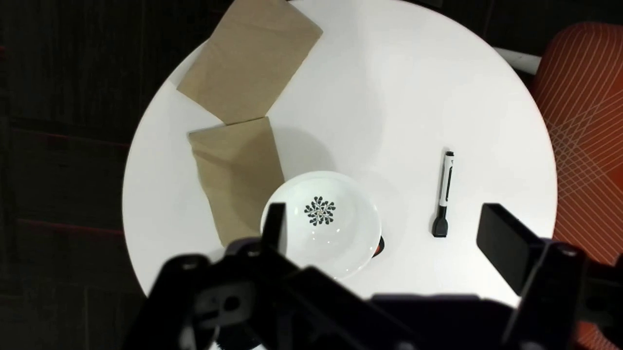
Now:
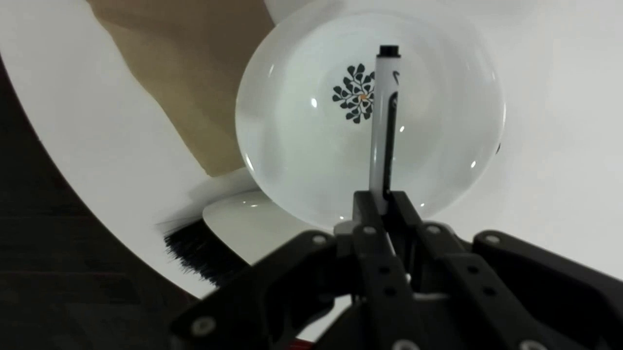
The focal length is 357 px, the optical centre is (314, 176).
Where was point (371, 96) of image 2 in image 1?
[323, 212]
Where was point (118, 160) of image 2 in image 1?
[170, 230]
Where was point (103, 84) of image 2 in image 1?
[182, 187]
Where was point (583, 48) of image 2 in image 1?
[418, 204]
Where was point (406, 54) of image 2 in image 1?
[342, 195]
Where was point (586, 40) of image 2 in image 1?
[419, 200]
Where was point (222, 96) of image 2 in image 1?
[247, 202]
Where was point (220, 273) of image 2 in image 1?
hidden
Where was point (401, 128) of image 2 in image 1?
[337, 230]
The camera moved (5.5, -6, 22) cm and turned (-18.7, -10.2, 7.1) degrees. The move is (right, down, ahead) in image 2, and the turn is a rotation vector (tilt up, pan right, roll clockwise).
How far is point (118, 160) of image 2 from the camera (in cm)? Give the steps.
Match in image 1: (170, 230)
Lens distortion: small
Corrected for the turn = (170, 230) rotated by (18.7, 10.2, -7.1) degrees = (240, 125)
Shift in x = 240 - 118 = 122 px
Pixels from centre = 240 - 314 = -74 px
Depth = (focal length · move right - pixels from centre · move ahead) / shift = (357 · 5.5 - (-74) · 22) / 122 = (1963.5 - (-1628)) / 122 = 3591.5 / 122 = 29.4 cm
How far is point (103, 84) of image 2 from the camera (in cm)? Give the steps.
Match in image 1: (182, 187)
Lens distortion: small
Corrected for the turn = (182, 187) rotated by (18.7, 10.2, -7.1) degrees = (242, 82)
Shift in x = 242 - 103 = 139 px
Pixels from centre = 242 - 314 = -72 px
Depth = (focal length · move right - pixels from centre · move ahead) / shift = (357 · 5.5 - (-72) · 22) / 139 = (1963.5 - (-1584)) / 139 = 3547.5 / 139 = 25.5 cm
